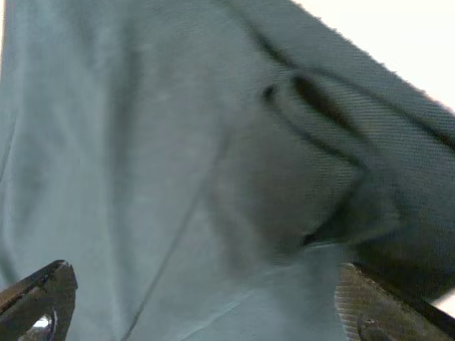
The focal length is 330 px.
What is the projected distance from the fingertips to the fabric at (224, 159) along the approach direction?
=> It's 56mm.
